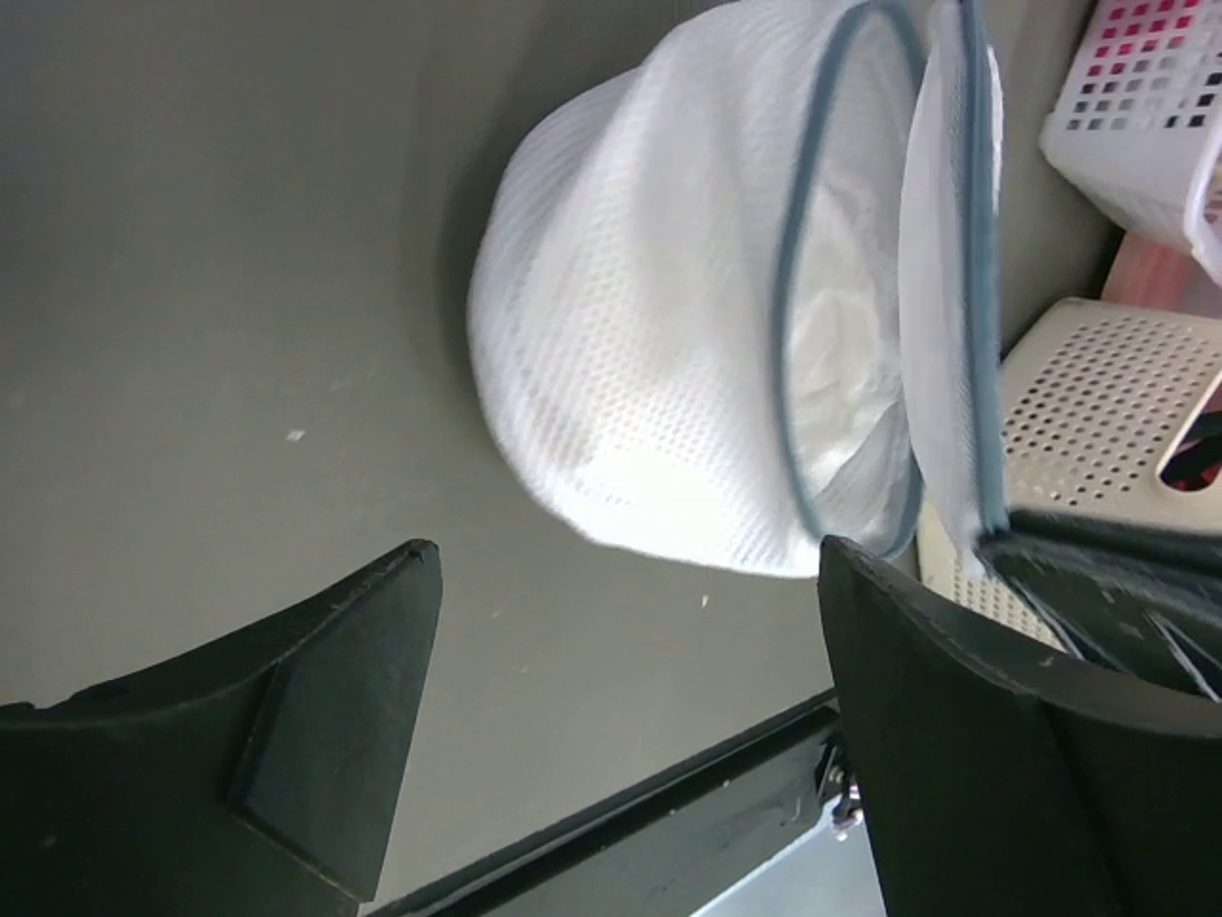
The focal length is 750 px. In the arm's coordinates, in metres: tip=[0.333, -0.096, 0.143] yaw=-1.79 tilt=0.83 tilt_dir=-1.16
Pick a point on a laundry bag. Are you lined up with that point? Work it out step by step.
Laundry bag: at (707, 348)
Spot straight below the gripper: (363, 398)
Gap right in the picture ≈ 0.086 m
Gap up in the picture ≈ 0.013 m
Picture right, in the arm's axes = (cos(yaw), sin(yaw)) = (cos(-1.79), sin(-1.79)) = (-0.217, -0.976)
Picture up, in the arm's axes = (-sin(yaw), cos(yaw)) = (0.976, -0.217)
Move = gap right · picture right + gap up · picture up = 0.086 · (-0.217, -0.976) + 0.013 · (0.976, -0.217) = (-0.006, -0.087) m
Target = tip + move = (0.333, -0.096) + (-0.006, -0.087) = (0.327, -0.183) m
Length of the move = √((-0.006)² + (-0.087)²) = 0.087 m
Lined up (within 0.02 m)? 0.087 ≥ 0.02, so no
